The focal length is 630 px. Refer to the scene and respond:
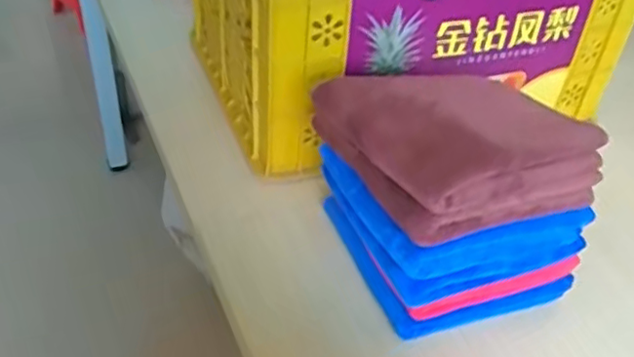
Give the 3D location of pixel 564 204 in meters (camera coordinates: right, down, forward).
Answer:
(0.194, 0.020, 0.497)

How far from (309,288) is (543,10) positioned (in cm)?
43.4

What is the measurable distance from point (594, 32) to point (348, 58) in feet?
1.055

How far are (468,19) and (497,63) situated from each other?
85 mm

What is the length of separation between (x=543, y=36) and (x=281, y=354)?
0.528 meters

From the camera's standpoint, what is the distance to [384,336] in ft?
2.762

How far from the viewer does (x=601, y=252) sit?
689mm

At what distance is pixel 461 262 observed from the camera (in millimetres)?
481

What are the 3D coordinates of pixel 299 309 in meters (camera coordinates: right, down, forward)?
(-0.023, 0.173, 0.833)

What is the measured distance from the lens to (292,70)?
0.668 meters

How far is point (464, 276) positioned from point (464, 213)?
0.068 metres

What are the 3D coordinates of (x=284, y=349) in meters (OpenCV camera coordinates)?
(-0.044, 0.233, 0.859)

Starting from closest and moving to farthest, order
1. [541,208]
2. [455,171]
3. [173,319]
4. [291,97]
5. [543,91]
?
[455,171], [541,208], [291,97], [543,91], [173,319]

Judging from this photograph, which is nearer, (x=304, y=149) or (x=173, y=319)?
(x=304, y=149)

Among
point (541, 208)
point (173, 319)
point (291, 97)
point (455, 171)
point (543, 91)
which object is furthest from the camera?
point (173, 319)

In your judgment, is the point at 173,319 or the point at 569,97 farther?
the point at 173,319

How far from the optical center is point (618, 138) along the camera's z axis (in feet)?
2.558

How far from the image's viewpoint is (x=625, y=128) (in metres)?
0.824

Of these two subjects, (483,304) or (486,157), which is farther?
(483,304)

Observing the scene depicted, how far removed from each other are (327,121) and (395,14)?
151 mm

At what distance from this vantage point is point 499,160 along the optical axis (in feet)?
1.452

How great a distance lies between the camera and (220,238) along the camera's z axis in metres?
0.760

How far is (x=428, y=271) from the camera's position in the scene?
47.3 cm
